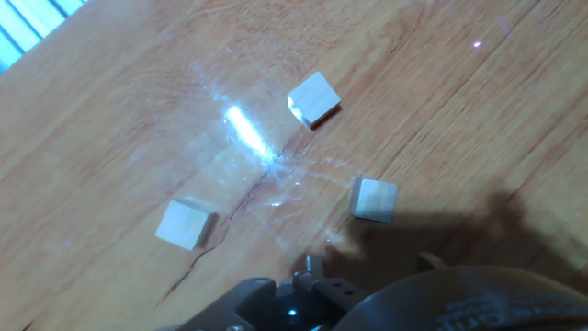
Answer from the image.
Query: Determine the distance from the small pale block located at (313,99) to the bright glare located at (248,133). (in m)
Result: 0.065 meters
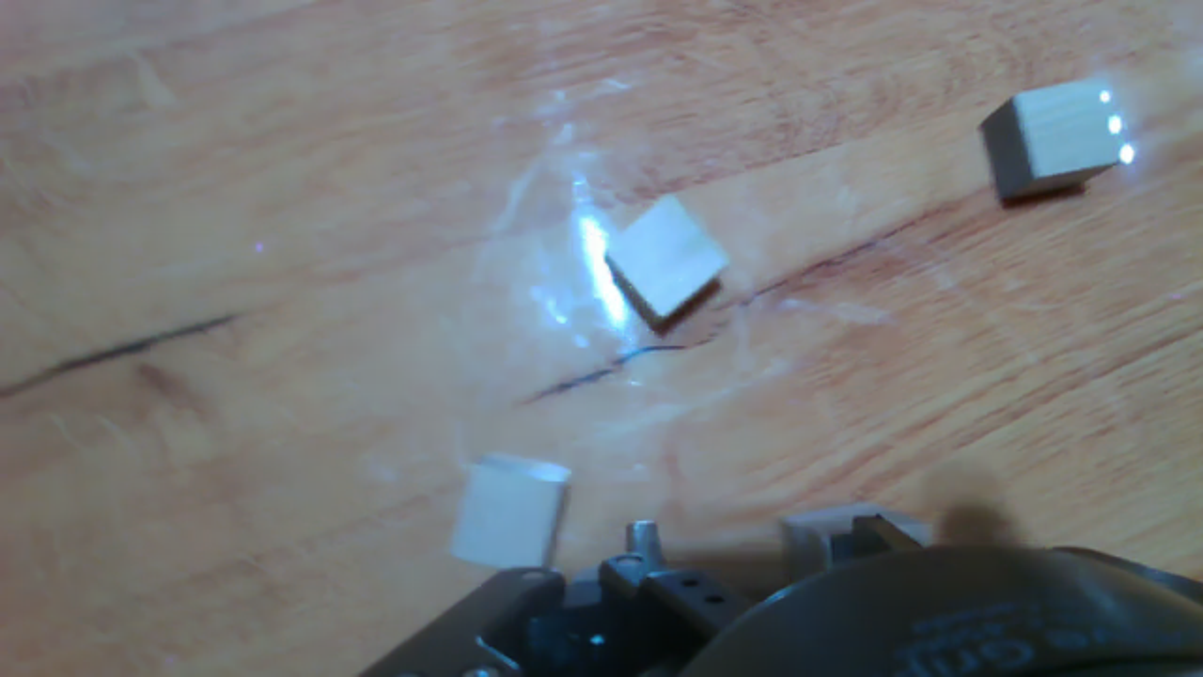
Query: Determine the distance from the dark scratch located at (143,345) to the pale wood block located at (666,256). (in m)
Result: 0.187 meters
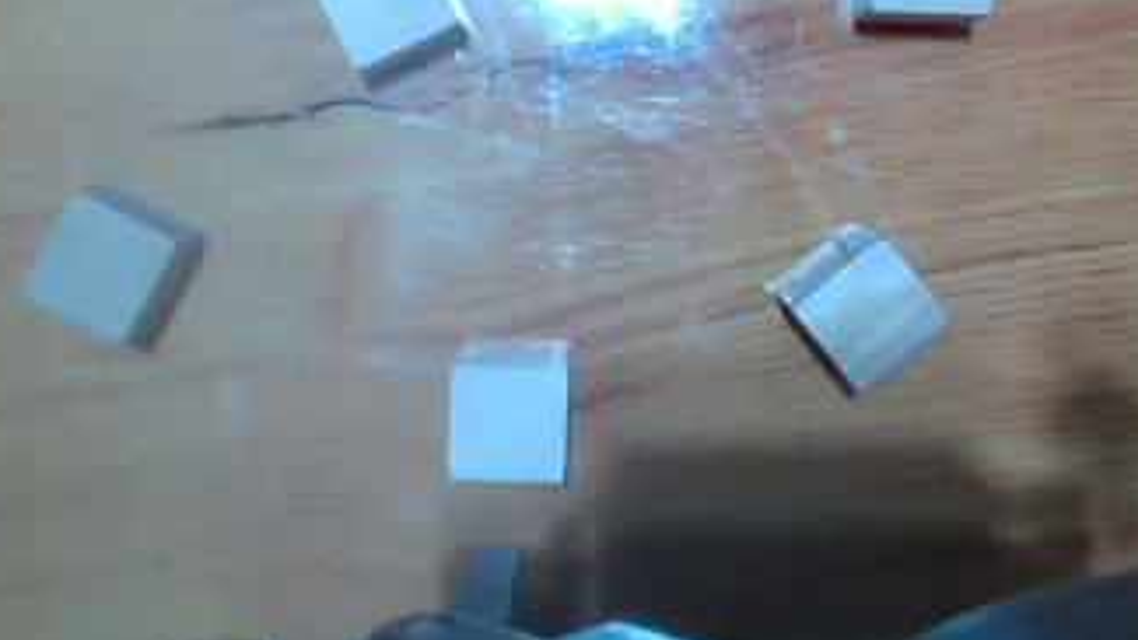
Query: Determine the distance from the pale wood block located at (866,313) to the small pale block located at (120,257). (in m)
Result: 0.188 meters
